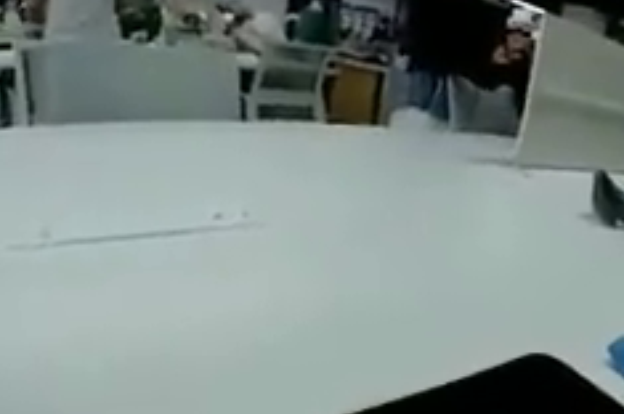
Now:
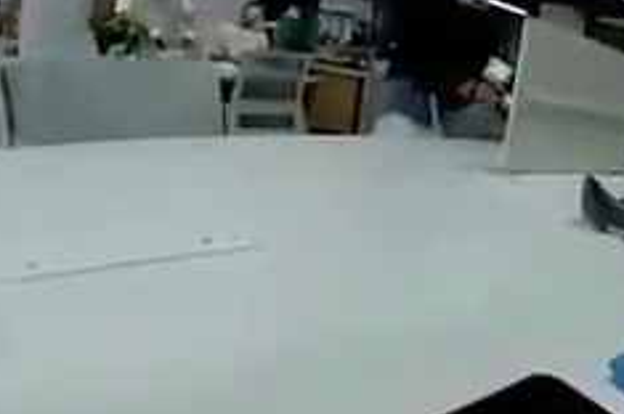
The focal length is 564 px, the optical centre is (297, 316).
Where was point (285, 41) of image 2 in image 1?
[307, 33]
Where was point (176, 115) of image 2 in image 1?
[196, 101]
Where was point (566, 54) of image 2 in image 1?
[583, 53]
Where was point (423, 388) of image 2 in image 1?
[423, 361]
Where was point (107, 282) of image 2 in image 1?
[119, 252]
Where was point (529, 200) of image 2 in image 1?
[540, 193]
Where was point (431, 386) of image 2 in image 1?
[431, 359]
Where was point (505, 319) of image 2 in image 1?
[509, 302]
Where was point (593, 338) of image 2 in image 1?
[594, 324]
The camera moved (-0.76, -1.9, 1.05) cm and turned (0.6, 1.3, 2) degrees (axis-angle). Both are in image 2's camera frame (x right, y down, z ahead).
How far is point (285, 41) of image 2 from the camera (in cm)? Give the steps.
In image 1: (307, 33)
Lens distortion: too large to triangulate
Depth ≈ 350.6 cm
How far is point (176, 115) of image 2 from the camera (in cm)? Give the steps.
In image 1: (196, 101)
Lens distortion: too large to triangulate
Depth ≈ 127.2 cm
